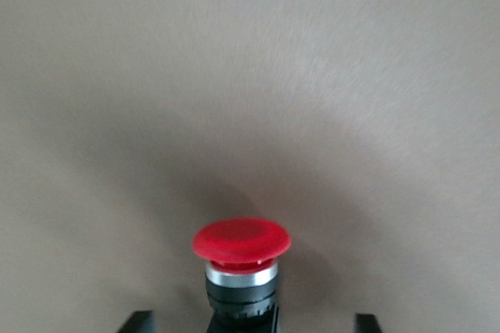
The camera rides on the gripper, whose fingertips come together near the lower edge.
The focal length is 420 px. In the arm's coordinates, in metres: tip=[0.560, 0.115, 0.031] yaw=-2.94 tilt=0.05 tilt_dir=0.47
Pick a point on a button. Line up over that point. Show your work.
Button: pixel (240, 306)
Going straight down, the gripper lands at: (257, 330)
Offset right in the image ≈ -0.006 m
Offset up in the image ≈ 0.011 m
Image right, in the arm's axes = (cos(yaw), sin(yaw)) = (cos(-2.94), sin(-2.94)) = (-0.980, -0.200)
Image up, in the arm's axes = (-sin(yaw), cos(yaw)) = (0.200, -0.980)
Move = offset right × image right + offset up × image up = -0.006 × (-0.980, -0.200) + 0.011 × (0.200, -0.980) = (0.008, -0.010) m
Goal = tip + move = (0.560, 0.115) + (0.008, -0.010) = (0.568, 0.105) m
Length of the move = √(0.008² + (-0.010)²) = 0.013 m
Lined up already (within 0.02 m)? 0.013 < 0.02, so yes
